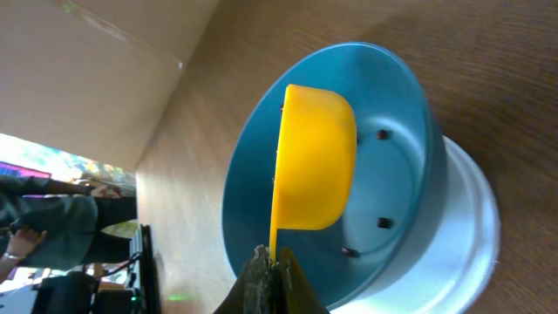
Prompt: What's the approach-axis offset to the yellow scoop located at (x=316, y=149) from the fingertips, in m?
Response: 0.024 m

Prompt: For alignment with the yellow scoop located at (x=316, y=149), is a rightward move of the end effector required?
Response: yes

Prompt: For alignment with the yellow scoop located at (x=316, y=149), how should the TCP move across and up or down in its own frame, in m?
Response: right by 0.015 m / up by 0.030 m

